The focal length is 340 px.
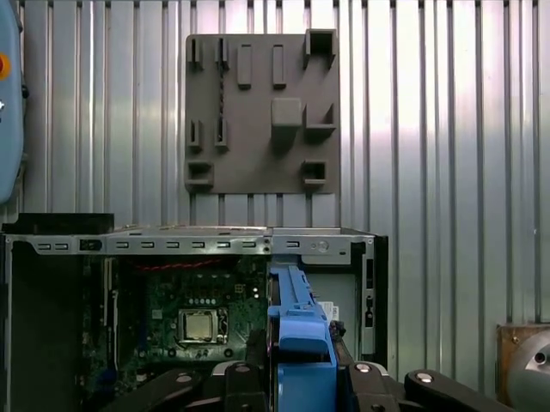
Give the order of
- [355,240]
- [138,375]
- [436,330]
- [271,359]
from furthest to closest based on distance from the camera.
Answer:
[436,330]
[138,375]
[355,240]
[271,359]

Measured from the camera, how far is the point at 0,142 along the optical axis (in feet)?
1.386

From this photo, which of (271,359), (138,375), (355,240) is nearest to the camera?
(271,359)

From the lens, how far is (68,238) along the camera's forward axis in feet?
0.959

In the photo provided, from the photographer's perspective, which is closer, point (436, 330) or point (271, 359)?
point (271, 359)

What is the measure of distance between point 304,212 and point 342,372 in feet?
1.153

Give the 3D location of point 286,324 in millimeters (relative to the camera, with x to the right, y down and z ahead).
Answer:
(4, 43, 127)

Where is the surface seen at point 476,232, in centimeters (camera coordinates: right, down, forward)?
(27.9, 3.1, 46.7)

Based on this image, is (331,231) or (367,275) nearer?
(367,275)

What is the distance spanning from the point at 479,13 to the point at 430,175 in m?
0.239

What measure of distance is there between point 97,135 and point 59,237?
221 millimetres

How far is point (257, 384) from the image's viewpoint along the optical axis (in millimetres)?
99

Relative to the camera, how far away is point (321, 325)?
5.00 inches

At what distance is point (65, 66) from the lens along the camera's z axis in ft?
1.524

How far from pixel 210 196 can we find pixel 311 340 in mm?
362

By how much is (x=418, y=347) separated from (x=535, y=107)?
1.221ft

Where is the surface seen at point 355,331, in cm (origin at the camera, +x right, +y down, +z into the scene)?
(7.2, 11.0, 30.6)

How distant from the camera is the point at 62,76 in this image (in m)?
0.464

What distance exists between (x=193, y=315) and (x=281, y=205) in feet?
0.607

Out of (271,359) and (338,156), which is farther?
(338,156)

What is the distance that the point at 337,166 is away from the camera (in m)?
0.462

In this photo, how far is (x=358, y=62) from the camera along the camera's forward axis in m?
0.468

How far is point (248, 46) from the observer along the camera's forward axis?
1.479 ft
